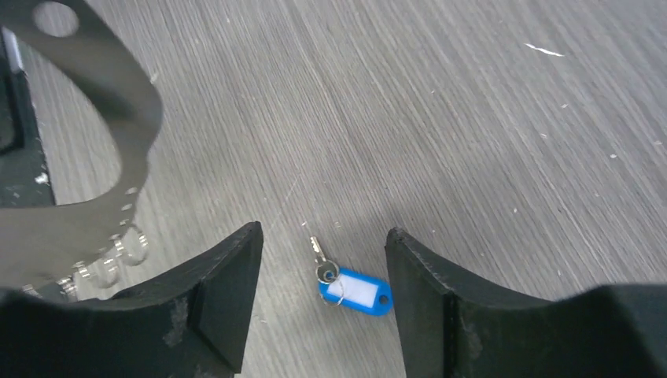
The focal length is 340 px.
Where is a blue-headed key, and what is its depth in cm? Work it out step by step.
Position in the image: (359, 291)
Endpoints: (331, 304), (352, 270)
Size in pixels = sqrt((352 - 331)^2 + (304 - 270)^2) = 40 px
Physical size: about 2.5 cm
Distance from the camera = focal length * physical size / size in pixels = 340 * 2.5 / 40 = 21.2 cm
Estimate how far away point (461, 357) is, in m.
0.066
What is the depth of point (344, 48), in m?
0.252
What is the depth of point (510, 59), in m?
0.234
